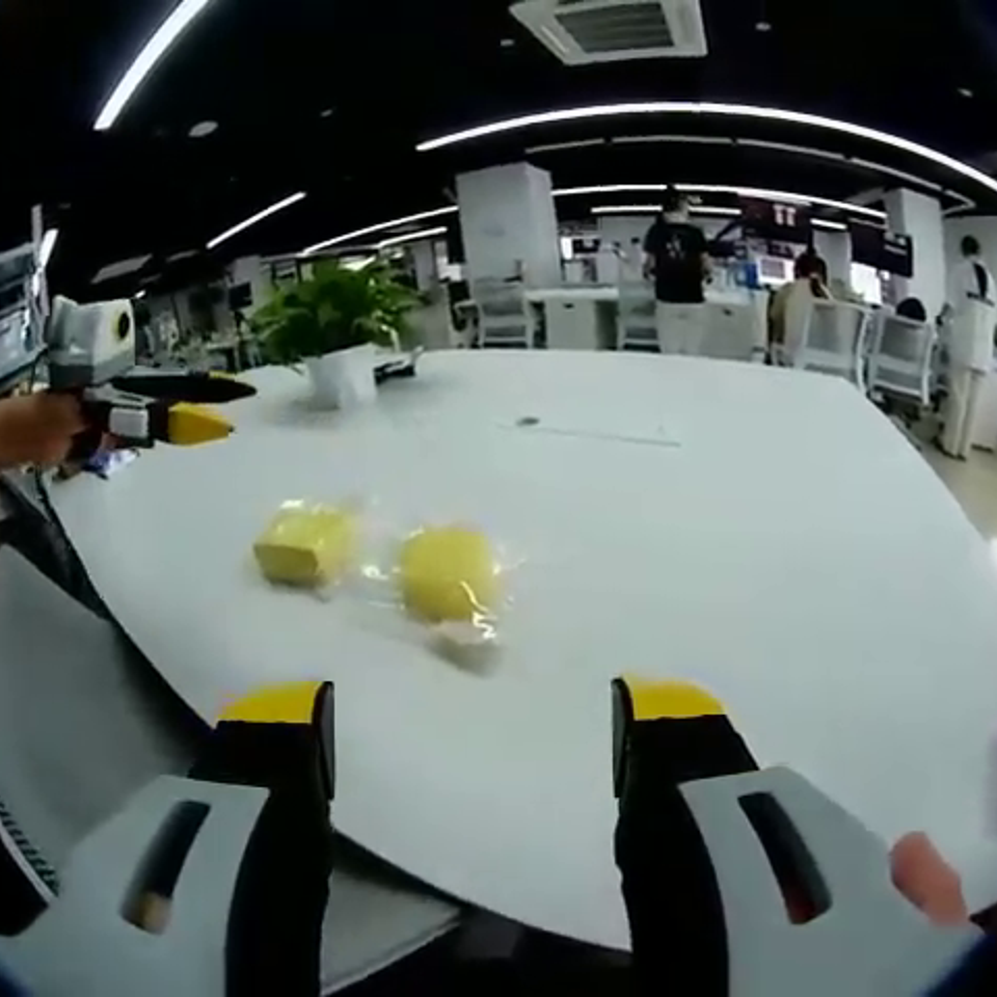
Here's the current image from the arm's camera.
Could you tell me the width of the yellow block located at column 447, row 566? Approximately 7.3 cm.
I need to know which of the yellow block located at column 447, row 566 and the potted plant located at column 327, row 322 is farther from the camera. The potted plant.
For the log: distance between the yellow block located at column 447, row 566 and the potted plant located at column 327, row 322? Approximately 65.3 cm.
